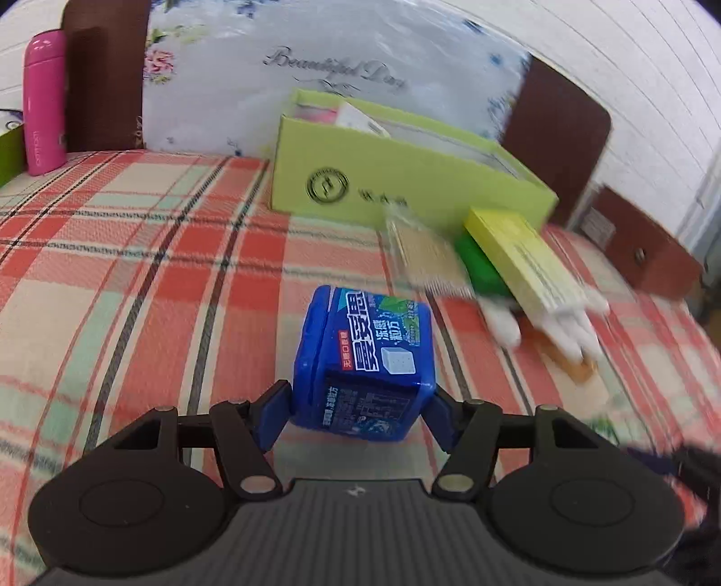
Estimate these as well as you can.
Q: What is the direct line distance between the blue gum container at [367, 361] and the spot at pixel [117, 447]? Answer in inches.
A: 3.4 inches or so.
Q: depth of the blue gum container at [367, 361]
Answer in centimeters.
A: Depth: 11.5 centimeters.
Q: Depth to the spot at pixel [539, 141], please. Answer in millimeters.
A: Roughly 402 millimeters from the viewpoint.
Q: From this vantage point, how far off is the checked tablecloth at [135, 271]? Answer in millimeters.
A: Approximately 194 millimeters.
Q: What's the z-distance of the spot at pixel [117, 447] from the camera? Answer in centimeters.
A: The depth is 6.6 centimeters.
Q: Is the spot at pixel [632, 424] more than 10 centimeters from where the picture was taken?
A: yes
